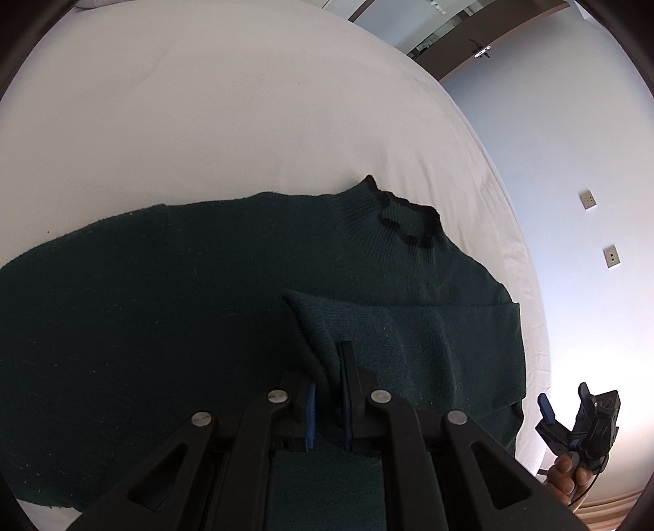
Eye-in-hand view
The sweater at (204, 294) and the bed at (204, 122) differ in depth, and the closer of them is the sweater.
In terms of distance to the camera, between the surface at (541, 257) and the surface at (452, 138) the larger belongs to the surface at (541, 257).
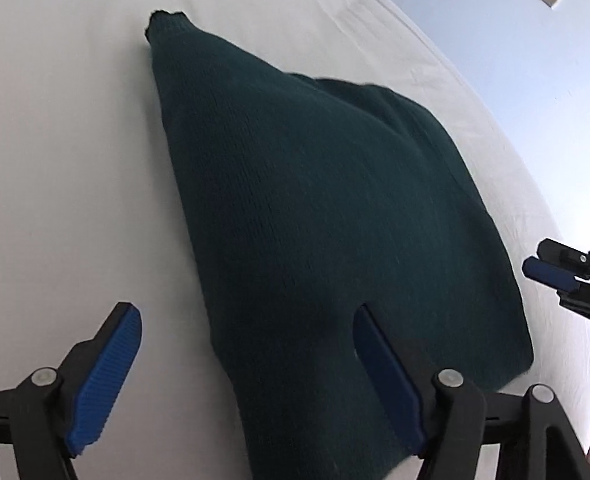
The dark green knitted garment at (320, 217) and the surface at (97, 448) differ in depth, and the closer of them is the surface at (97, 448).
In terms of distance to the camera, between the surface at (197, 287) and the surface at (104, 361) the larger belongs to the surface at (197, 287).
